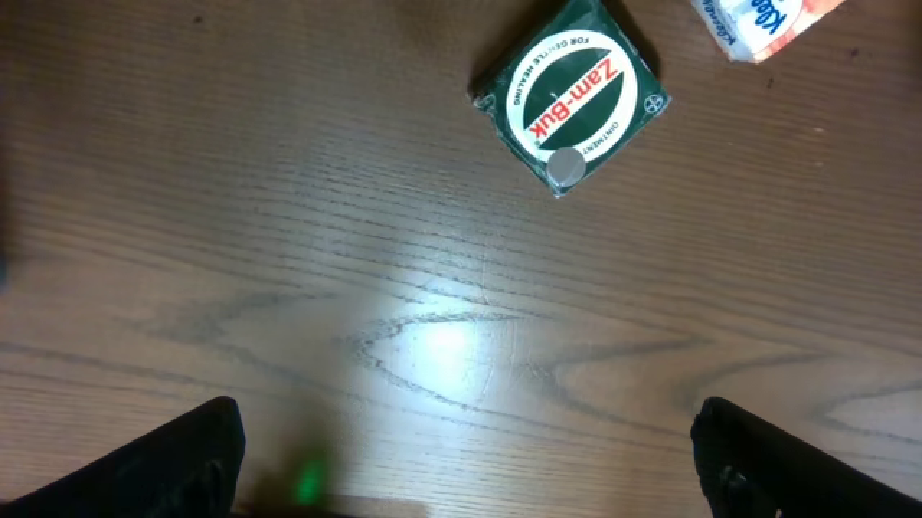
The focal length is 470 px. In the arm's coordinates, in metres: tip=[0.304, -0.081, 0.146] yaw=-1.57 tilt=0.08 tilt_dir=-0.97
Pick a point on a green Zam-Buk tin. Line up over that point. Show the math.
Green Zam-Buk tin: at (571, 100)
Going straight down, the gripper lands at: (444, 201)
Error right in the image ≈ 0.053 m
Error up in the image ≈ 0.052 m
Image right, in the arm's axes = (cos(yaw), sin(yaw)) = (cos(-1.57), sin(-1.57)) = (0.001, -1.000)
Image up, in the arm's axes = (-sin(yaw), cos(yaw)) = (1.000, 0.001)
Move = error right * image right + error up * image up = 0.053 * (0.001, -1.000) + 0.052 * (1.000, 0.001) = (0.052, -0.053) m
Target = tip + move = (0.304, -0.081) + (0.052, -0.053) = (0.356, -0.134) m
Distance to move = sqrt(0.052^2 + (-0.053)^2) = 0.074 m
Lined up before moving (within 0.02 m)? 0.074 >= 0.02, so no
